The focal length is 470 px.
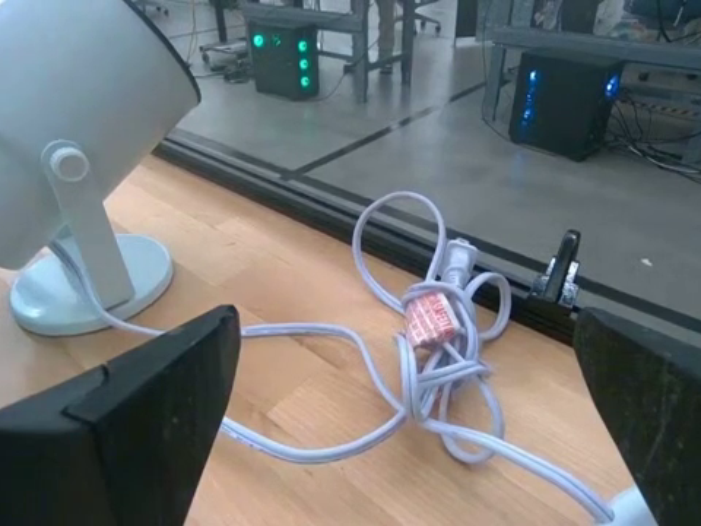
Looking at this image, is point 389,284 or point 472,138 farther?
point 472,138

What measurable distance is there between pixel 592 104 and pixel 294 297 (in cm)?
256.8

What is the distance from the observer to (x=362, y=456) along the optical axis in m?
0.224

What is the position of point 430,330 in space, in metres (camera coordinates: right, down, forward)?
(0.039, 0.033, 0.233)

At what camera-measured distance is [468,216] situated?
2.096 meters

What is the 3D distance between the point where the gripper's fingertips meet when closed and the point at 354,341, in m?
0.179

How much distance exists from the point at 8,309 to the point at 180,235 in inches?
4.92

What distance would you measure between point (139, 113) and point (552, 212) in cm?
208.7

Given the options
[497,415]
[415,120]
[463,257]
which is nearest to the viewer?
[497,415]

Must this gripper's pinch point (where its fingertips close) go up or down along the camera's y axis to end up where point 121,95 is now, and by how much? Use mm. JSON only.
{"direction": "up", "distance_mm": 110}

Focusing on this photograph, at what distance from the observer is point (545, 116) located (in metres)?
2.593

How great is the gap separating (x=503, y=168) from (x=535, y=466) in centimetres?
245.2

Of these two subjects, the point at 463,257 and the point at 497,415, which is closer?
the point at 497,415

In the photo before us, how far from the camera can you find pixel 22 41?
0.777 ft

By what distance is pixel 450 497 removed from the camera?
0.676 feet

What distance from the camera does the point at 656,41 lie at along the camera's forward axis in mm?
2442

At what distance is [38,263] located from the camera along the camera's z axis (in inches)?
13.52

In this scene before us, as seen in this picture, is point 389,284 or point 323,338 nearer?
point 323,338

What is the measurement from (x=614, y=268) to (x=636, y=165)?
39.83 inches

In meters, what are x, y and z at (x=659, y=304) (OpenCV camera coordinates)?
(1.051, 0.141, 1.575)

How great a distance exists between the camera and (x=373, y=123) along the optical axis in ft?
9.863

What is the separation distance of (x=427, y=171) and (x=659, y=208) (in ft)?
3.553

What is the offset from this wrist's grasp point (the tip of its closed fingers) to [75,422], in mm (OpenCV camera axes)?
(-49, 2, -47)

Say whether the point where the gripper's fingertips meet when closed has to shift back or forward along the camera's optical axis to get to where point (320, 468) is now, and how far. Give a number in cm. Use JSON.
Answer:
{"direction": "forward", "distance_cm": 11.2}

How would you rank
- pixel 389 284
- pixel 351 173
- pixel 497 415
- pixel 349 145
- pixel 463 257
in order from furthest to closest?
pixel 349 145
pixel 351 173
pixel 389 284
pixel 463 257
pixel 497 415

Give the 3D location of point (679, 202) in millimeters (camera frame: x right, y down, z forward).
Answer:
(1512, -278, 2121)

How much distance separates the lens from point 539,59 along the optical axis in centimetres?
250.4
